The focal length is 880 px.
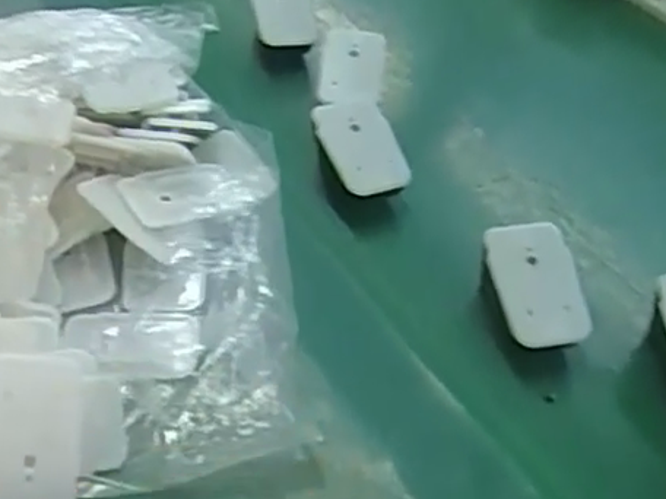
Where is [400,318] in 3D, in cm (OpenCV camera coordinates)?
(3.7, 3.8, 48.5)

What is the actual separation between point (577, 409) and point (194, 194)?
0.232 meters

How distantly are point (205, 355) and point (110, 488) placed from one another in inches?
3.16

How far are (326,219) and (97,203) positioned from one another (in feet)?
0.441

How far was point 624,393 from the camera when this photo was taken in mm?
446

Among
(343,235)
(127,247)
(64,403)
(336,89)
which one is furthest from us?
(336,89)

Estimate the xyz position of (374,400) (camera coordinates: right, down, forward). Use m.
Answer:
(0.020, 0.074, 0.430)

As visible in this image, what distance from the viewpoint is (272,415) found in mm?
416

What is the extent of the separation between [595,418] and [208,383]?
19.1 centimetres

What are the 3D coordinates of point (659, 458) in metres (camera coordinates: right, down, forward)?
(0.156, 0.100, 0.422)

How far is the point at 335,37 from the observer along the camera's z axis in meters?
0.601

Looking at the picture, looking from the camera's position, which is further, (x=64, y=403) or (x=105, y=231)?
(x=105, y=231)

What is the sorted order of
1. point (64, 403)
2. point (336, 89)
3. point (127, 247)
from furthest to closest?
point (336, 89)
point (127, 247)
point (64, 403)

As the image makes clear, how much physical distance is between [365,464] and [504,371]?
93 mm

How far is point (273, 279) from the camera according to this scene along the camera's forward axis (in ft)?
1.563

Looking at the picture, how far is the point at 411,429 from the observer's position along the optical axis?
41.5 cm

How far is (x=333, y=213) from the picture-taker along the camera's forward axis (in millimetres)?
531

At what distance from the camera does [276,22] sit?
0.682 m

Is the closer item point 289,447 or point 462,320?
point 289,447

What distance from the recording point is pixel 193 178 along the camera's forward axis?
0.500 metres

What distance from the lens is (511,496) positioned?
1.292ft

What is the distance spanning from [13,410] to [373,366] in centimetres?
17.5

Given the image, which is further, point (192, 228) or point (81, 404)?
point (192, 228)
